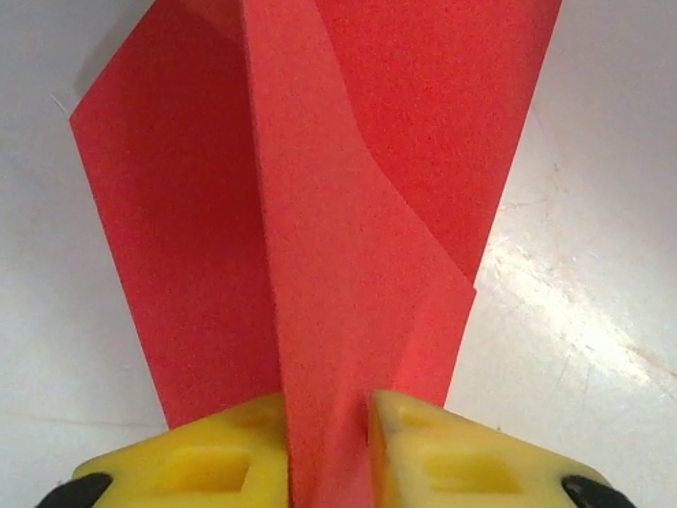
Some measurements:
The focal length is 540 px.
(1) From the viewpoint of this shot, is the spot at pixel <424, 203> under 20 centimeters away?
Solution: yes
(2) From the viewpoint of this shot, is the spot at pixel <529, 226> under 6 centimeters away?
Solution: no
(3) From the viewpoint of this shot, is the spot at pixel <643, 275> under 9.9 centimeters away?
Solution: no
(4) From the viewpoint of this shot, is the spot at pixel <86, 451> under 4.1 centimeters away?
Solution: no
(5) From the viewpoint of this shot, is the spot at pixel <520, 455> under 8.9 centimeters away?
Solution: yes
